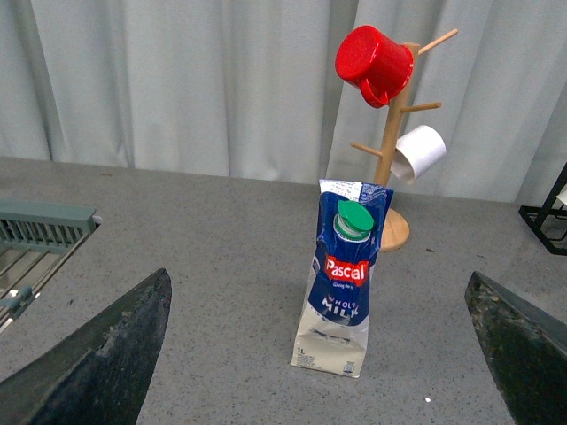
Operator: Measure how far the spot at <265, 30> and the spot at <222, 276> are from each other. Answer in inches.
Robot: Roughly 15.7 in in a straight line.
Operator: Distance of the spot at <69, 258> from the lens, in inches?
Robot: Close to 19.9 in.
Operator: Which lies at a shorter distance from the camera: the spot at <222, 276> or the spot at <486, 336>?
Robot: That would be the spot at <486, 336>.
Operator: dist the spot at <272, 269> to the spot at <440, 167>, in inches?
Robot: 15.9 in
